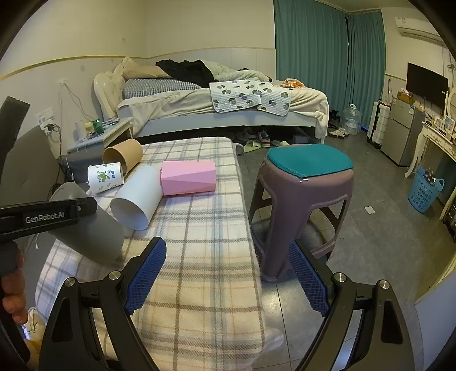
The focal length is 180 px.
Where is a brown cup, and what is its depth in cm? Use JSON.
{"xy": [127, 152], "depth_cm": 37.5}
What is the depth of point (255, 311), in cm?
16.1
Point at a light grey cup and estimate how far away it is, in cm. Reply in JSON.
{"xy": [97, 237], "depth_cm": 15.9}
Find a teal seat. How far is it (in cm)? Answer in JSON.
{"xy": [303, 161], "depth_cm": 50.2}
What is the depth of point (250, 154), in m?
1.561
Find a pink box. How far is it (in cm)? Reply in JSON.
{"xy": [181, 177], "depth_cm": 29.4}
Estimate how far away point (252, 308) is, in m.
0.163
